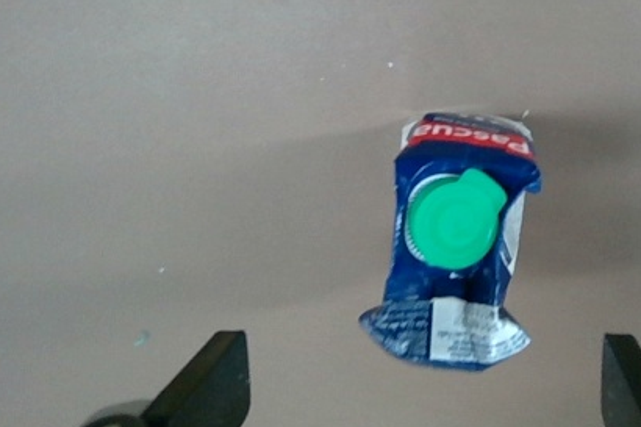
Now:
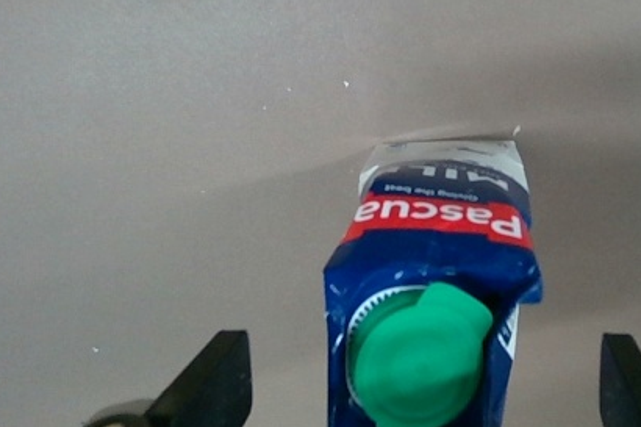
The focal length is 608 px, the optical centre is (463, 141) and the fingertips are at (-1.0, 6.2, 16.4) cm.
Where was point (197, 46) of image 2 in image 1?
[273, 24]
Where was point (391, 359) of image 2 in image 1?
[437, 217]
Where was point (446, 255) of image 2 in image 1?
[477, 158]
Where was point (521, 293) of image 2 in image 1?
[526, 185]
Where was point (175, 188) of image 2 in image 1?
[242, 139]
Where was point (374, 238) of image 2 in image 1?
[428, 145]
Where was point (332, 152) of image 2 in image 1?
[373, 119]
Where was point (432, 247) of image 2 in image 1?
[467, 153]
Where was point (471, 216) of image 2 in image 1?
[494, 138]
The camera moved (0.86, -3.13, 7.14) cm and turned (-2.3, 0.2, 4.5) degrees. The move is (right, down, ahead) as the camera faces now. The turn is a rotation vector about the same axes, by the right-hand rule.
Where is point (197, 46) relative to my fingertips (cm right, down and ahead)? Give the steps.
In image 1: (273, 24)
Lens distortion: small
Without the rotation = (273, 24) rotated by (2.3, -0.2, -4.5) degrees = (259, 14)
Shift in x = 259 - 197 = 62 px
Pixels from centre = 259 - 463 = -204 px
Depth = (focal length * move right - pixels from centre * move ahead) / shift = (608 * 0.86 - (-204) * 7.14) / 62 = (522.88 - (-1456.56)) / 62 = 1979.44 / 62 = 31.9 cm
Right of the camera = (x - centre x) * depth / focal length = (197 - 463) * 31.9 / 608 = -14.0 cm
Down from the camera = (y - centre y) * depth / focal length = (46 - 141) * 31.9 / 608 = -5.0 cm
Offset = (right, down, depth) - fingertips = (-14.0, -5.0, 31.9) - (-1.0, 6.2, 16.4) = (-13.0, -11.2, 15.5) cm
Would the fingertips close on that exact spot? no
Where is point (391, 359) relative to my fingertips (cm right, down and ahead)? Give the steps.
In image 1: (437, 217)
Lens distortion: small
Without the rotation = (437, 217) rotated by (2.3, -0.2, -4.5) degrees = (440, 194)
Shift in y = 194 - 359 = -165 px
Pixels from centre = 194 - 141 = 53 px
Depth = (focal length * move down - pixels from centre * move ahead) / shift = (608 * (-3.13) - 53 * 7.14) / (-165) = (-1903.04 - 378.42) / (-165) = -2281.46 / (-165) = 13.8 cm
Right of the camera = (x - centre x) * depth / focal length = (391 - 463) * 13.8 / 608 = -1.6 cm
Down from the camera = (y - centre y) * depth / focal length = (359 - 141) * 13.8 / 608 = 4.9 cm
Offset = (right, down, depth) - fingertips = (-1.6, 4.9, 13.8) - (-1.0, 6.2, 16.4) = (-0.6, -1.3, -2.6) cm
Would the fingertips close on that exact spot? maybe
